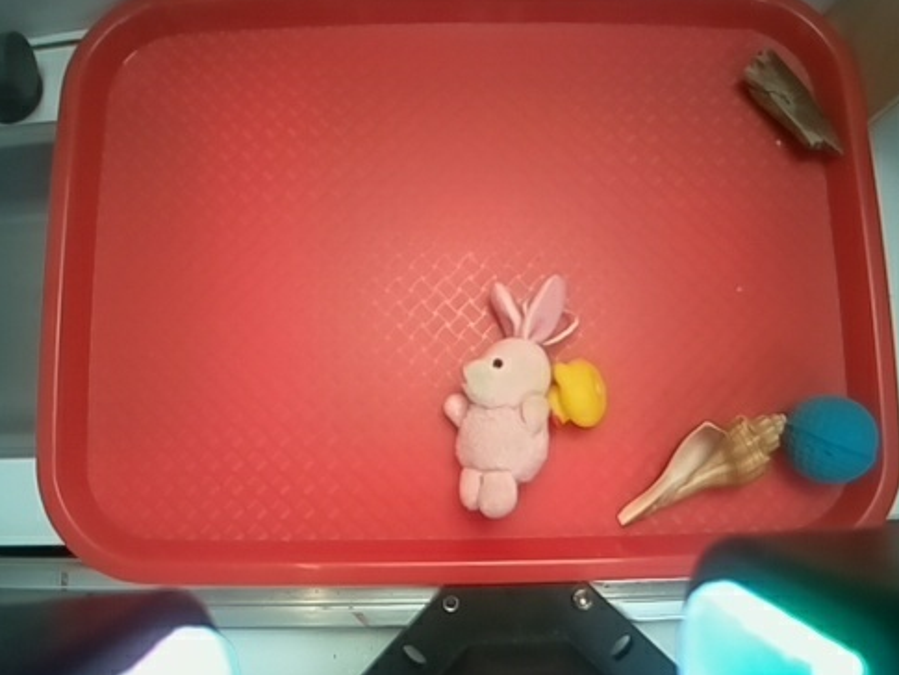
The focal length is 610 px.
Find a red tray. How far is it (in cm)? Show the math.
Location: (277, 236)
Edges: (45, 285), (882, 275)
Apparent size = sqrt((882 - 45)^2 + (285 - 275)^2) = 837 px
Physical size ≈ 43.9 cm
Distance from the camera = focal length * physical size / apparent size = 610 * 43.9 / 837 = 32.0 cm
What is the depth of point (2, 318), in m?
0.330
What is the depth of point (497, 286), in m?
0.317
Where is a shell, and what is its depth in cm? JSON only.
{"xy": [709, 462], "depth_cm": 30.4}
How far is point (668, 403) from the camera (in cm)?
32.2
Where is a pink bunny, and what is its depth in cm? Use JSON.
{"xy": [510, 408], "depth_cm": 30.1}
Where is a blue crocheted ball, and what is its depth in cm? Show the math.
Location: (831, 440)
Edges: (785, 440), (879, 440)
Apparent size = 879 - 785 = 94 px
Physical size ≈ 4.5 cm
Distance from the camera = focal length * physical size / apparent size = 610 * 4.5 / 94 = 29.2 cm
